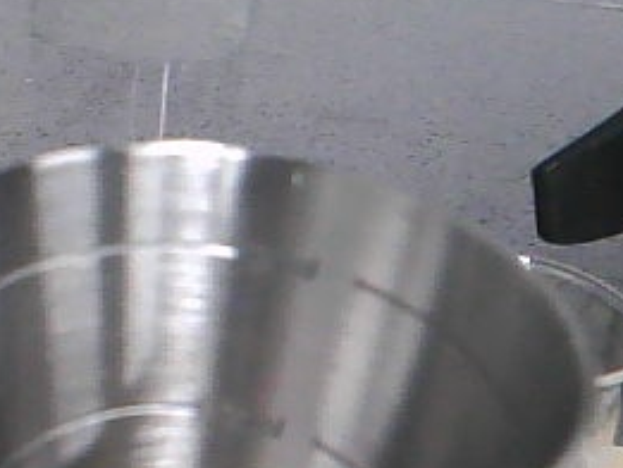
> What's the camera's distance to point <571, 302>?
around 27.4 centimeters
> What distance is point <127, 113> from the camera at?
around 51.7 centimeters
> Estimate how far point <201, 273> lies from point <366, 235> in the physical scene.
around 1.5 centimeters
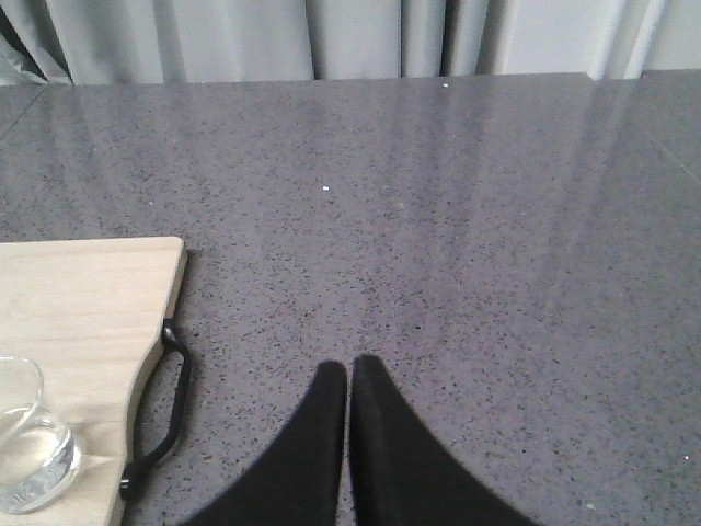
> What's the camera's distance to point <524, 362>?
around 34.3 centimeters
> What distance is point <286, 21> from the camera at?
around 63.4 centimeters
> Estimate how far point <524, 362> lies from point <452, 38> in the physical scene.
around 48.6 centimeters
